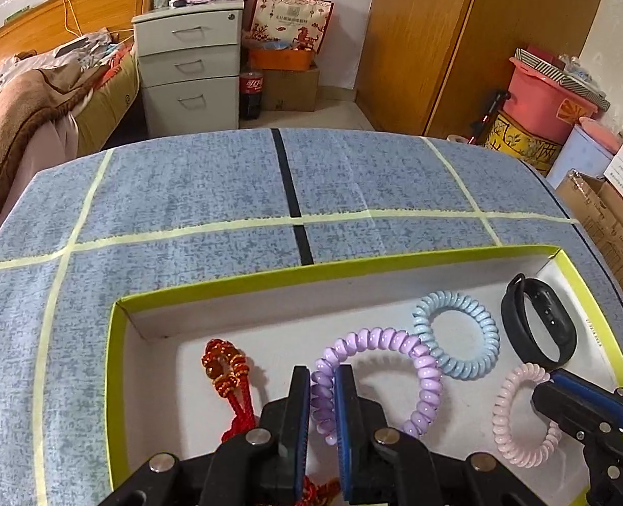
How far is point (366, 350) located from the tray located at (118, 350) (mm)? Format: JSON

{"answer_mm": 112}

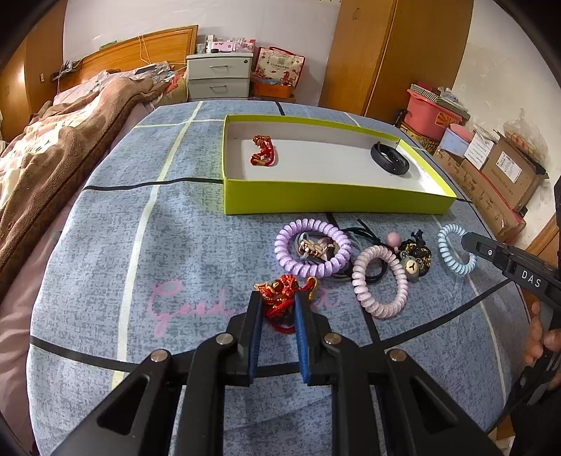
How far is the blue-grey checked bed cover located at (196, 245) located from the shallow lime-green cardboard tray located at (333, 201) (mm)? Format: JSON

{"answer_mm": 114}

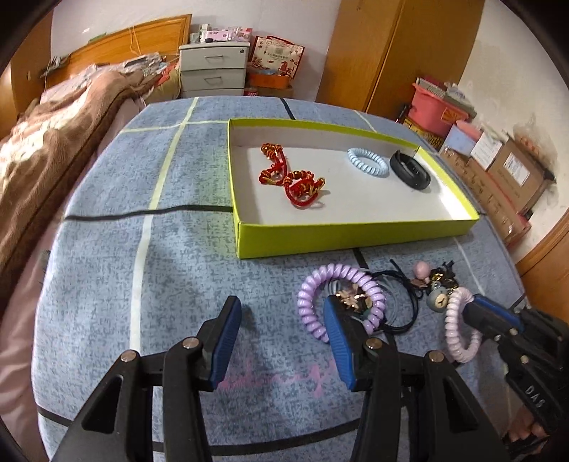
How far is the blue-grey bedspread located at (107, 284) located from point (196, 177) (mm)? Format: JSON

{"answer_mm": 118}

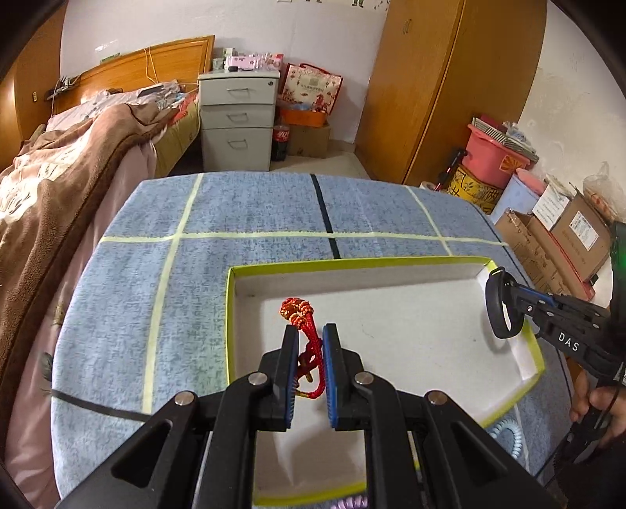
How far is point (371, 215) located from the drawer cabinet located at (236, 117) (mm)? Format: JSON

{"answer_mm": 1081}

